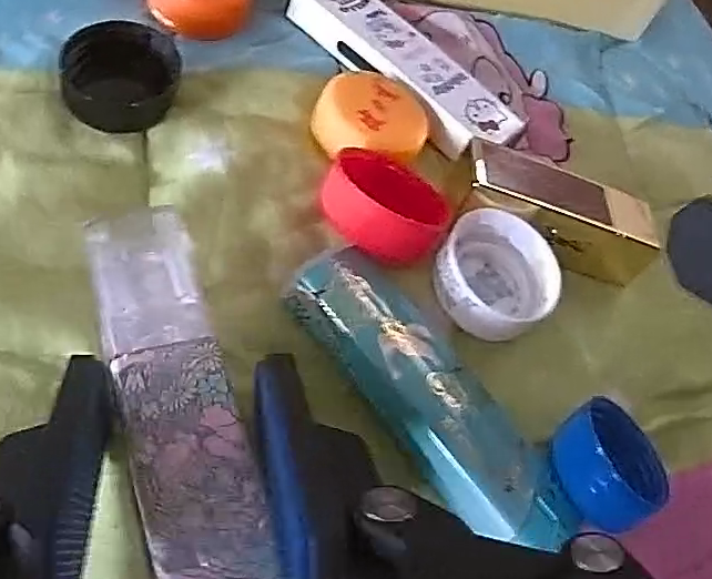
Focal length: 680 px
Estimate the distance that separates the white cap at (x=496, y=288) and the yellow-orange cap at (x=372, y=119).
about 52 mm

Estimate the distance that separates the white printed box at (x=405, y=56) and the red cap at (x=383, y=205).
about 59 mm

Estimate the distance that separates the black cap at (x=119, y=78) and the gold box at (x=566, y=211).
about 118 mm

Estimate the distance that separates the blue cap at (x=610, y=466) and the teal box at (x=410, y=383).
about 46 mm

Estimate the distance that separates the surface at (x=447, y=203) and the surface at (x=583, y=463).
about 75 mm

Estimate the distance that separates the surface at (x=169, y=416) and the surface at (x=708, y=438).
about 147 mm

